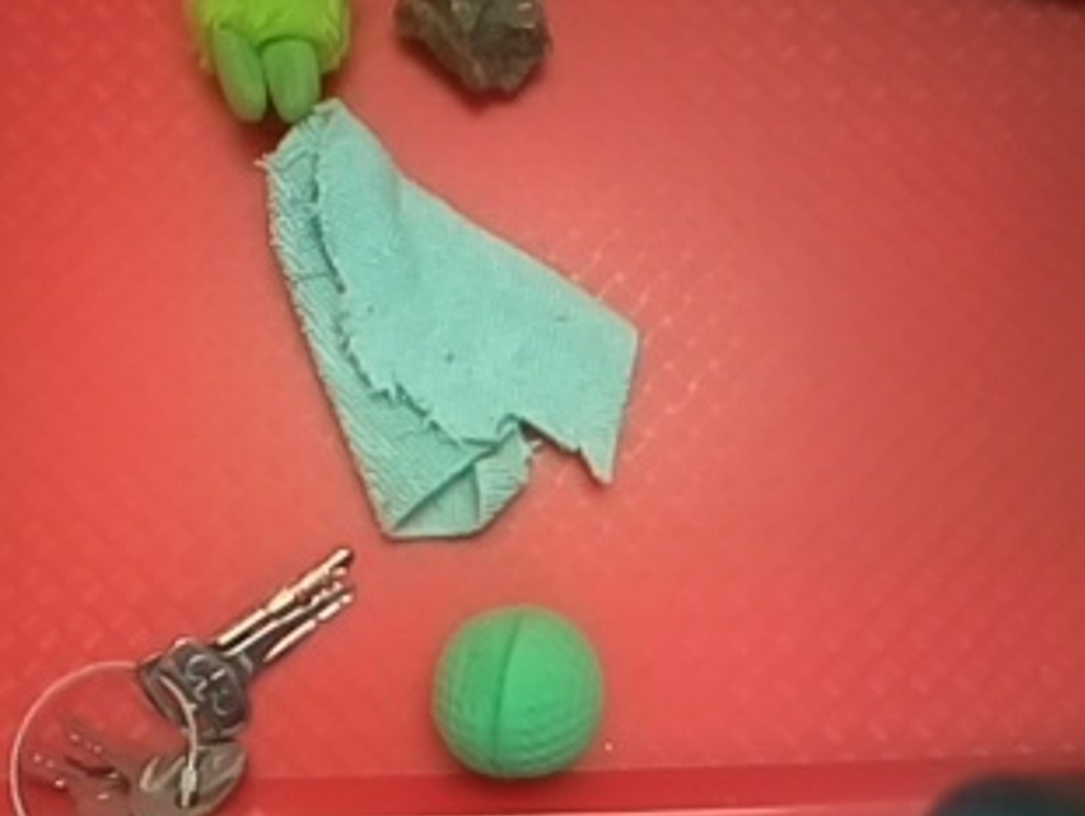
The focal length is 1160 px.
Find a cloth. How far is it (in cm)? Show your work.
Pixel: (449, 337)
Edge pixels: (312, 354), (539, 263)
Size in pixels = sqrt((539 - 312)**2 + (354 - 263)**2) = 245 px
True size ~ 6.0 cm
Distance = focal length * true size / size in pixels = 1160 * 6.0 / 245 = 28.4 cm
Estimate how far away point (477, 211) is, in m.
0.29
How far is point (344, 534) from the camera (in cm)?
28.7
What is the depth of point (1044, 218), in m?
0.30
